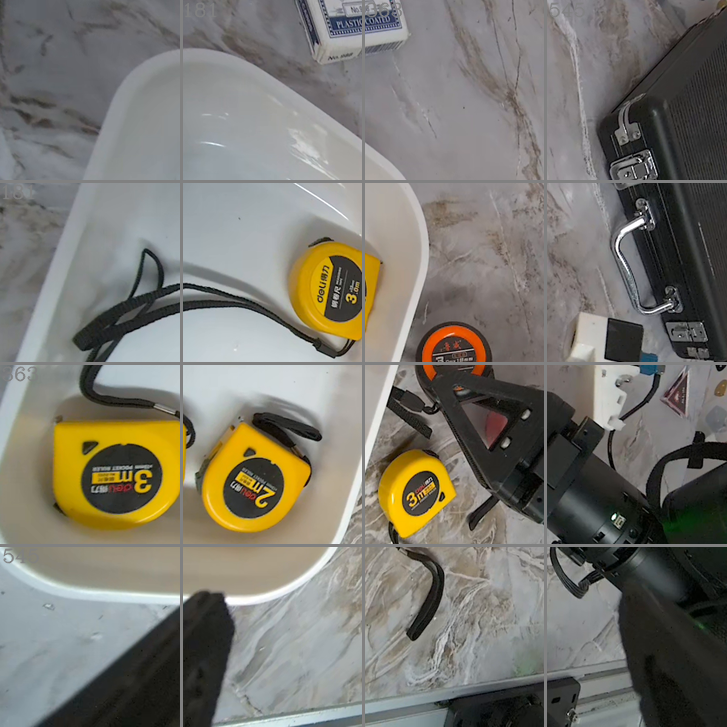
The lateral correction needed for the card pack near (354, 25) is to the left.
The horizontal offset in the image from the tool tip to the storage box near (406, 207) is 1.1 centimetres to the left.
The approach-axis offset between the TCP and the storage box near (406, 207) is 20.3 centimetres.
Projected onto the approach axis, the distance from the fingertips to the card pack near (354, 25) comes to 26.6 centimetres.
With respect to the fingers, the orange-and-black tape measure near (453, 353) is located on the right.
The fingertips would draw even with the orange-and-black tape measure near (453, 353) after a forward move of 22.0 centimetres.
